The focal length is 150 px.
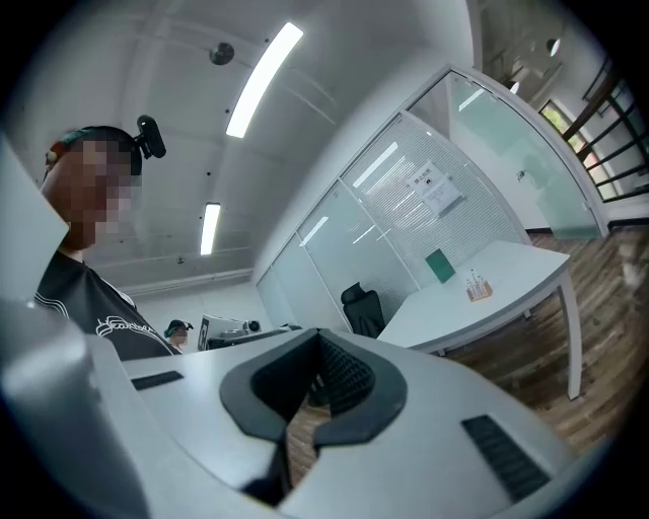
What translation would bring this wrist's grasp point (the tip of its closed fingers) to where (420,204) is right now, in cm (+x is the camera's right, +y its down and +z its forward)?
(98.8, -55.8, 122.2)

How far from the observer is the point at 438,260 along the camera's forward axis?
1.11 meters

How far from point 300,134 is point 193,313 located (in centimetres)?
428.7

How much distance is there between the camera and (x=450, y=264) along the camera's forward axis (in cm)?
108.4

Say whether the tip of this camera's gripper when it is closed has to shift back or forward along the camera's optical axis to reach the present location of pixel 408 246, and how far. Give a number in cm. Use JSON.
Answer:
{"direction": "forward", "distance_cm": 135.6}

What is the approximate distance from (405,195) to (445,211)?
43.6 cm

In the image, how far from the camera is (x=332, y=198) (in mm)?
2020

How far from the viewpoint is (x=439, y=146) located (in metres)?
1.09

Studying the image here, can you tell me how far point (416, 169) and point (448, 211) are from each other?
20.84 inches

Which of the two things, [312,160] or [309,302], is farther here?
[309,302]

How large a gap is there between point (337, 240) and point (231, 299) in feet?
10.14

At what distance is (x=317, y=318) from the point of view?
7.966 ft

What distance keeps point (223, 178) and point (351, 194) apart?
7.420ft

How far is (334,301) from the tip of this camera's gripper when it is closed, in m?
2.16

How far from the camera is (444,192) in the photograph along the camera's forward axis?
1145mm

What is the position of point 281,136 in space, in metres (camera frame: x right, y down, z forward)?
(-0.691, -2.034, 2.188)

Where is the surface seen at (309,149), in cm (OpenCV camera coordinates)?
(-19.2, -168.8, 215.9)

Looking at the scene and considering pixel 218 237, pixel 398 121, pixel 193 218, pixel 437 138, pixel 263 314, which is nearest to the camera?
pixel 437 138

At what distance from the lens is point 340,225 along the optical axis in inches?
78.09

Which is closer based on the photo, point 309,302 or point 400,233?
point 400,233

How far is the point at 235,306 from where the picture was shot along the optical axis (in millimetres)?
3356

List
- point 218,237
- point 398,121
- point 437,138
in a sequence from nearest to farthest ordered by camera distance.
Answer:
point 437,138 < point 398,121 < point 218,237

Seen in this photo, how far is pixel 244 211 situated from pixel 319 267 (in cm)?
218.0

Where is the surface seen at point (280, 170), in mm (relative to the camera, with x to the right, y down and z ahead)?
(-793, -1615, 2664)

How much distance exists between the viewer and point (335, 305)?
2157mm

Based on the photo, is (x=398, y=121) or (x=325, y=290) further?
(x=325, y=290)

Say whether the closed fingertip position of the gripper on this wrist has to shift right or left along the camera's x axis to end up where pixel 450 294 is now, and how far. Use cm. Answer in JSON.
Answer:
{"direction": "right", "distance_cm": 82.5}
